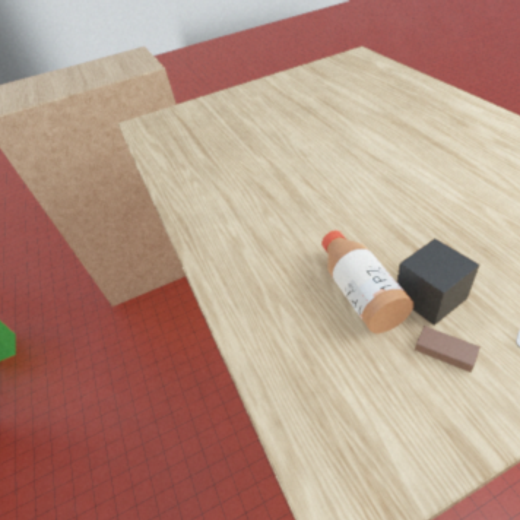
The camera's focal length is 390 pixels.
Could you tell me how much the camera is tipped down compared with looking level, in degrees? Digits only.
44
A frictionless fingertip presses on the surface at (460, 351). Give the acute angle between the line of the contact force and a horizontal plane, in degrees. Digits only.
89
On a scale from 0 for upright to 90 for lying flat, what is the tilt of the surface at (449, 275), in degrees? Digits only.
89
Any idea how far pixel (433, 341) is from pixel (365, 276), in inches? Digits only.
4
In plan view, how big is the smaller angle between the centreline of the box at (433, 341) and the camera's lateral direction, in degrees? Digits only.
34
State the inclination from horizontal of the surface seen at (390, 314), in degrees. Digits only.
90
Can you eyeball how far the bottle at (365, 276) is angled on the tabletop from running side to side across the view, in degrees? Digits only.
70
